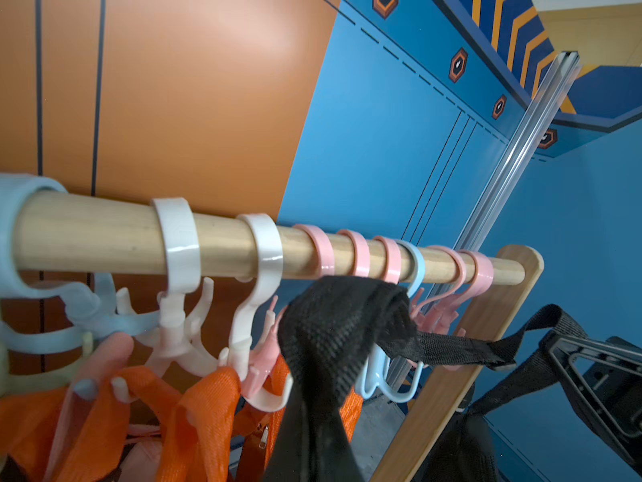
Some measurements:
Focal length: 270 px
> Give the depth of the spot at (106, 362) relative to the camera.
approximately 14.6 cm
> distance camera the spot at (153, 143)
approximately 25.2 cm
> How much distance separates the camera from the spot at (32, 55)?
approximately 18.5 cm
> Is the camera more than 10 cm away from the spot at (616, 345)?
yes
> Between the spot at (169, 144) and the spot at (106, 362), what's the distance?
approximately 19.2 cm
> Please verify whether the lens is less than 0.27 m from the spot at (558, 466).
no
